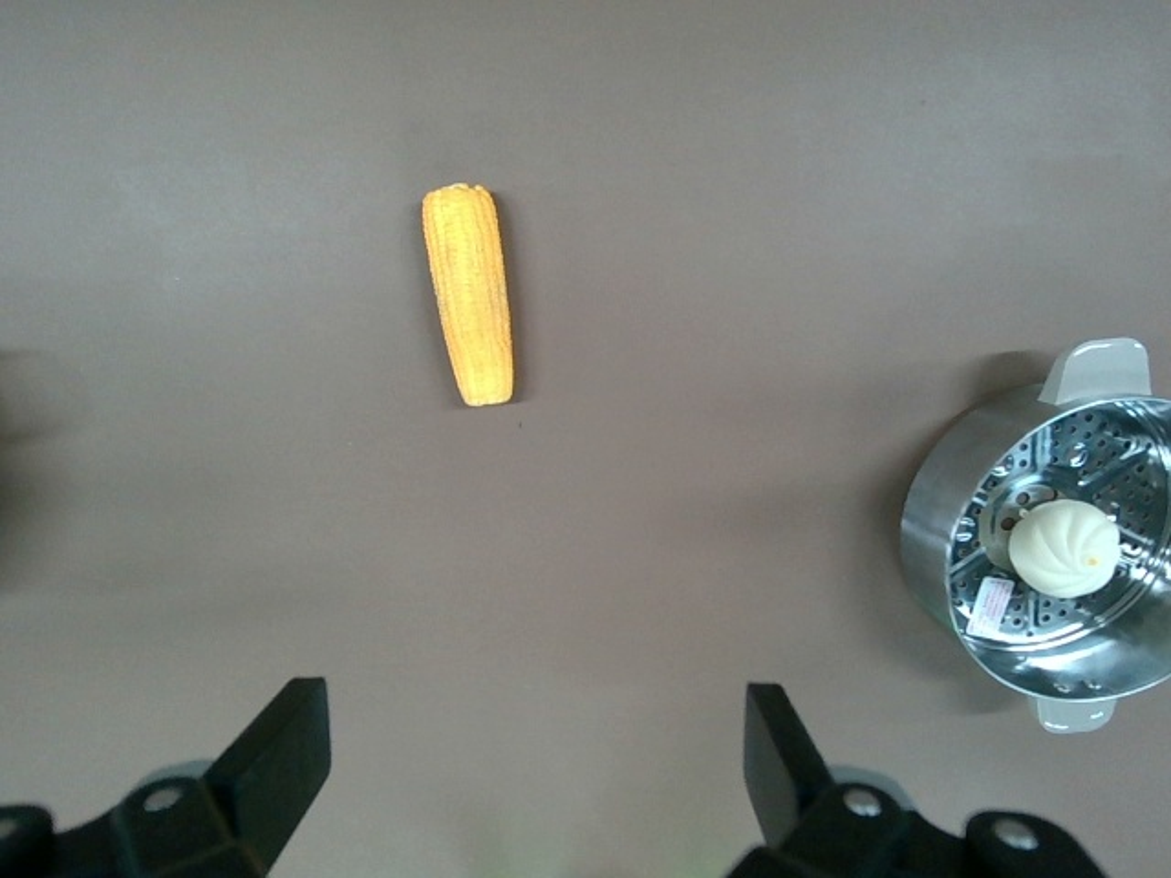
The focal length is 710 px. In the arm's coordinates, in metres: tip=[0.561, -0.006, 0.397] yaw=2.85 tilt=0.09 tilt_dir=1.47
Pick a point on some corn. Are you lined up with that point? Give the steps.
Corn: at (461, 227)
Going straight down, the gripper lands at: (562, 413)
Offset right in the picture ≈ -0.065 m
Offset up in the picture ≈ 0.137 m
Picture right, in the arm's axes = (cos(yaw), sin(yaw)) = (cos(2.85), sin(2.85)) = (-0.958, 0.287)
Picture up, in the arm's axes = (-sin(yaw), cos(yaw)) = (-0.287, -0.958)
Move = offset right · picture right + offset up · picture up = -0.065 · (-0.958, 0.287) + 0.137 · (-0.287, -0.958) = (0.023, -0.150) m
Goal = tip + move = (0.561, -0.006) + (0.023, -0.150) = (0.584, -0.156) m
Distance to move = √(0.023² + (-0.150)²) = 0.152 m
Lined up (within 0.02 m)? 0.152 ≥ 0.02, so no
